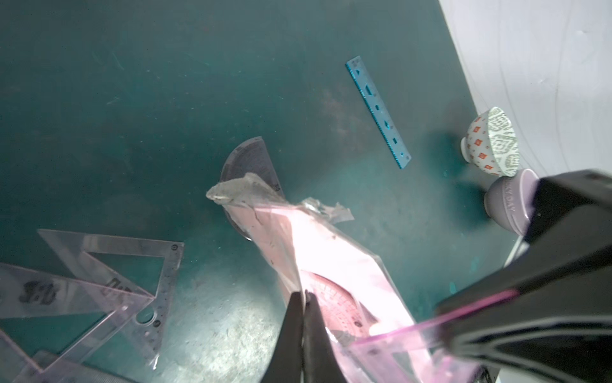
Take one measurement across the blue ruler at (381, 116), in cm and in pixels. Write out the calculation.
Physical size ≈ 15.7 cm
Opposite edges: (352, 59), (406, 165)
Size in pixels = sqrt((406 - 352)^2 + (165 - 59)^2) = 119 px
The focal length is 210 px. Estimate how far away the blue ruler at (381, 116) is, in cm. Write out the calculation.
Depth = focal length * physical size / size in pixels = 210 * 15.7 / 119 = 27.7 cm
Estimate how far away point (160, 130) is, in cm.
16.6
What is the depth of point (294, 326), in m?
0.074
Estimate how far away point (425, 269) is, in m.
0.302
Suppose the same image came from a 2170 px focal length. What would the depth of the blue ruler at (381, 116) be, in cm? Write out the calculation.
Depth = focal length * physical size / size in pixels = 2170 * 15.7 / 119 = 286.3 cm
